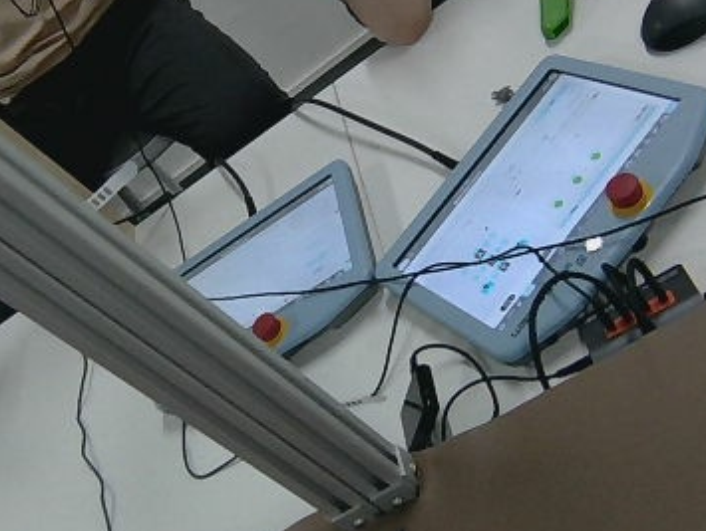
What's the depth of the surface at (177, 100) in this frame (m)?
1.39 meters
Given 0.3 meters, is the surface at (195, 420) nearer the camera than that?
no
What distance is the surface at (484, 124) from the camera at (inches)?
39 inches
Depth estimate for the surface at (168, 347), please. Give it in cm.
51 centimeters
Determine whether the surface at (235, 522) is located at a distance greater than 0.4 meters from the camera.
yes
